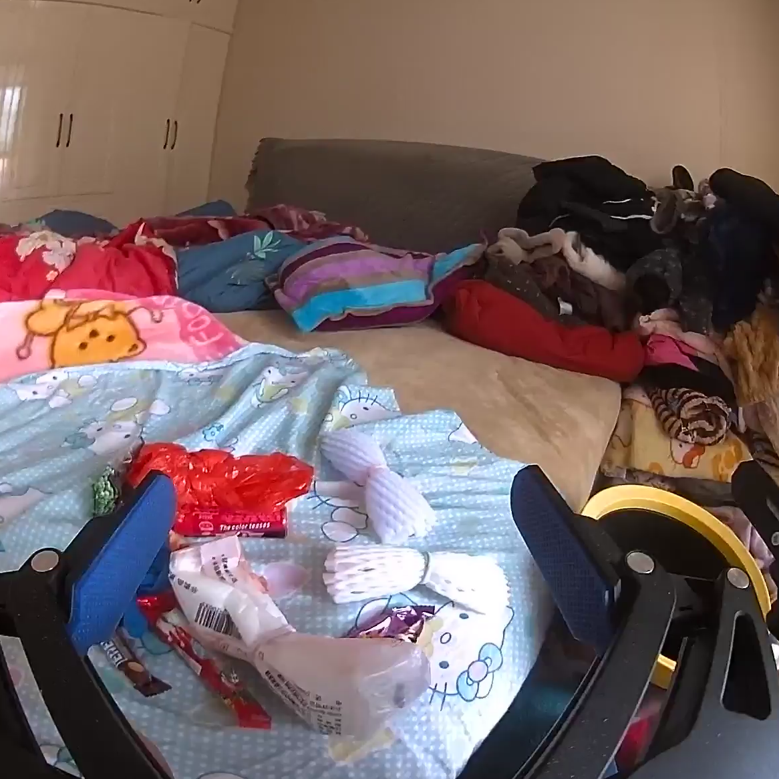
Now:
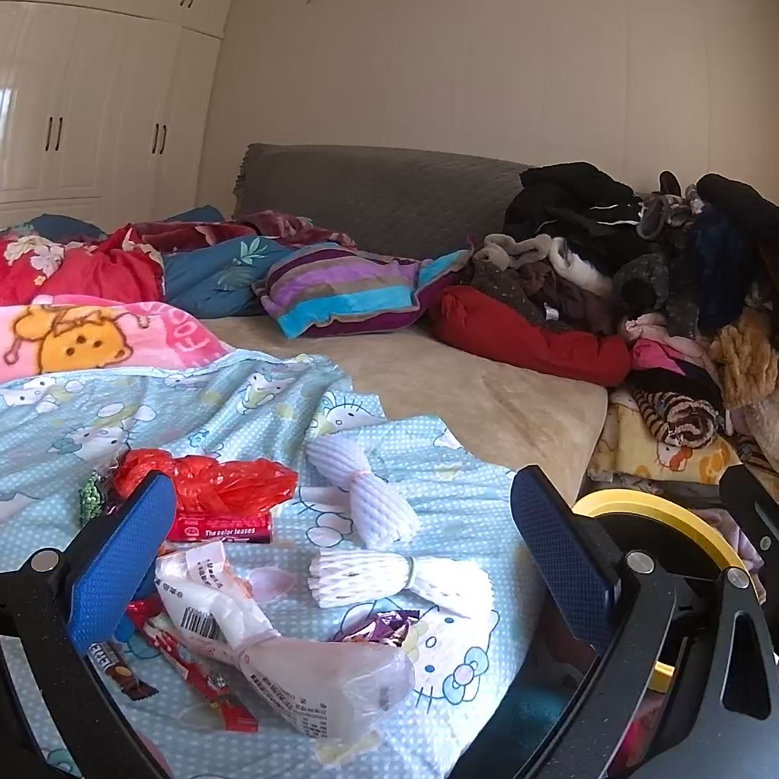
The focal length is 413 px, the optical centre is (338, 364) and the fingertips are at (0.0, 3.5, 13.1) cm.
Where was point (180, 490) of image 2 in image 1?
[195, 484]
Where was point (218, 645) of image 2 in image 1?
[232, 641]
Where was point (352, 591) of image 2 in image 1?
[367, 586]
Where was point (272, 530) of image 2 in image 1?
[287, 524]
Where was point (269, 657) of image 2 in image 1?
[284, 653]
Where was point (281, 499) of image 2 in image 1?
[297, 493]
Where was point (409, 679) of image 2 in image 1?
[424, 676]
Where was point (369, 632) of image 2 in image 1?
[384, 627]
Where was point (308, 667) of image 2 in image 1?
[322, 663]
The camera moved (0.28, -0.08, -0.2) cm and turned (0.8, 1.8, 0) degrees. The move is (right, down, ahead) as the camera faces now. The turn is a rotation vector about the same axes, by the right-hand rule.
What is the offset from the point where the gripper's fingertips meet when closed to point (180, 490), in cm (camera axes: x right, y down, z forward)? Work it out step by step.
In image 1: (195, 484)
Lens distortion: too large to triangulate
Depth by eye ≈ 27.6 cm
Right of the camera ≈ -11.5 cm
Down from the camera ≈ 9.2 cm
From the fingertips = (right, down, depth) − fingertips = (-11.5, 9.2, 27.6) − (0.0, 3.5, 13.1) = (-11.5, 5.7, 14.5) cm
Is that point where the fingertips would close? no
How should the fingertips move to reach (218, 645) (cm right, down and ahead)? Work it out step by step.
In image 1: (232, 641)
Lens distortion: too large to triangulate
Depth by eye ≈ 19.3 cm
Right of the camera ≈ -7.1 cm
Down from the camera ≈ 16.5 cm
From the fingertips = (right, down, depth) − fingertips = (-7.1, 16.5, 19.3) − (0.0, 3.5, 13.1) = (-7.1, 13.0, 6.2) cm
Is that point where the fingertips would close? no
